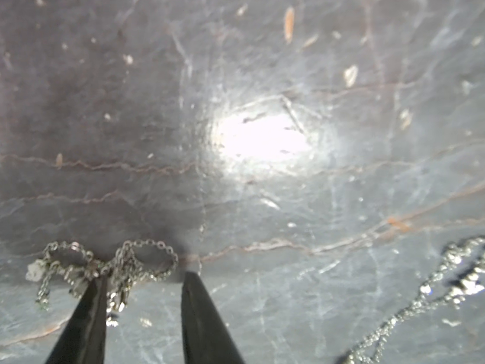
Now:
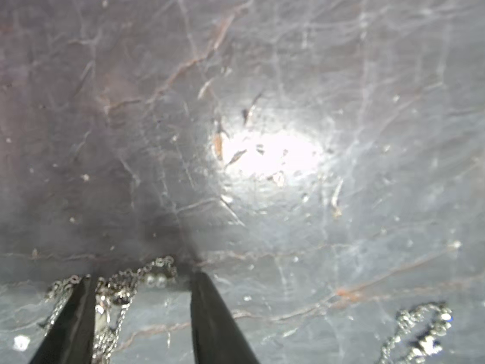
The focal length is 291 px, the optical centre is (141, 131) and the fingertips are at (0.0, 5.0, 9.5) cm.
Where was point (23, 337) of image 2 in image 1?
[38, 264]
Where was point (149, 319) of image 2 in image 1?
[181, 247]
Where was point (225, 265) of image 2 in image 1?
[274, 183]
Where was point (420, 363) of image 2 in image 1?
[458, 303]
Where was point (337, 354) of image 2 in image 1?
[374, 293]
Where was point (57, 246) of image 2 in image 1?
[86, 150]
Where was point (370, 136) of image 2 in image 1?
[461, 24]
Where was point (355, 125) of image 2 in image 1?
[449, 8]
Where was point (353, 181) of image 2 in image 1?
[431, 82]
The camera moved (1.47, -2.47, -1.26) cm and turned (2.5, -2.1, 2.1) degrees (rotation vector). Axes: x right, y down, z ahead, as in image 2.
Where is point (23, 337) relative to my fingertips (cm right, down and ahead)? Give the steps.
In image 1: (38, 264)
Lens distortion: small
With the camera's turn undone = (38, 264) rotated by (-2.5, 2.1, -2.1) degrees = (53, 282)
Disparity in y = 282 − 337 = -55 px
Pixels from centre = 282 − 131 = 151 px
Depth = (focal length × move down − pixels from centre × move ahead) / disparity = (291 × (-2.47) − 151 × (-1.26)) / (-55) = (-718.77 − (-190.26)) / (-55) = -528.51 / (-55) = 9.6 cm
Right of the camera ≈ -3.9 cm
Down from the camera ≈ 6.4 cm
Offset = (right, down, depth) − fingertips = (-3.9, 6.4, 9.6) − (0.0, 5.0, 9.5) = (-3.9, 1.4, 0.1) cm
Is that point where the fingertips would close? maybe
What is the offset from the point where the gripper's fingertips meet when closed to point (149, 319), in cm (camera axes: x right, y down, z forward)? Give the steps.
In image 1: (181, 247)
Lens distortion: small
With the camera's turn undone = (181, 247) rotated by (-2.5, 2.1, -2.1) degrees = (197, 261)
Disparity in y = 261 − 319 = -58 px
Pixels from centre = 261 − 131 = 130 px
Depth = (focal length × move down − pixels from centre × move ahead) / disparity = (291 × (-2.47) − 130 × (-1.26)) / (-58) = (-718.77 − (-163.8)) / (-58) = -554.97 / (-58) = 9.6 cm
Right of the camera ≈ 0.3 cm
Down from the camera ≈ 5.8 cm
Offset = (right, down, depth) − fingertips = (0.3, 5.8, 9.6) − (0.0, 5.0, 9.5) = (0.3, 0.8, 0.1) cm
Is that point where the fingertips would close? yes
